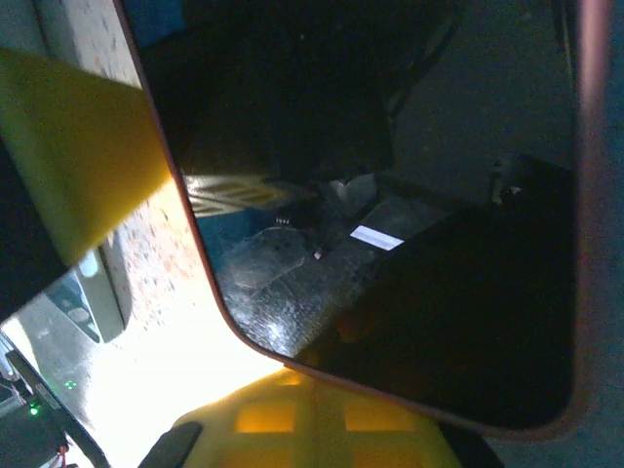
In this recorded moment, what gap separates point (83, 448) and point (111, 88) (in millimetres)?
405

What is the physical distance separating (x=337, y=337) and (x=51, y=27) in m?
0.121

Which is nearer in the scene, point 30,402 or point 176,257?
point 176,257

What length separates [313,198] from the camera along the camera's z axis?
6.5cm

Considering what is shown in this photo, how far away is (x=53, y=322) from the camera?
0.259 meters

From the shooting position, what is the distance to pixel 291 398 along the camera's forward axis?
0.234ft

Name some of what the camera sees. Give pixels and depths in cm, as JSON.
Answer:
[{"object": "black glossy phone", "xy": [409, 195], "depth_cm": 5.6}]

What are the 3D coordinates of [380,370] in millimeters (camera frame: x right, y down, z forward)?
(12, 23, 67)

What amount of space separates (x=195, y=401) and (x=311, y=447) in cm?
11.1

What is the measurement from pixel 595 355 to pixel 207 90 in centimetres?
7.4

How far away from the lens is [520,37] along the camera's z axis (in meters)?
0.044

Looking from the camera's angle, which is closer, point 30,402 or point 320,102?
point 320,102

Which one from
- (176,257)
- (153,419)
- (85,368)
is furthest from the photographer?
(85,368)

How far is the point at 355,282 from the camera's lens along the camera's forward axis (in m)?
0.065

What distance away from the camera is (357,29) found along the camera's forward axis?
2.02 inches

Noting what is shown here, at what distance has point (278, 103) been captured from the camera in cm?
6.2

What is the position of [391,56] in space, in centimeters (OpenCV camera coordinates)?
(1.0, -2.4, 5.1)

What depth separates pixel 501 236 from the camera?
5.1cm
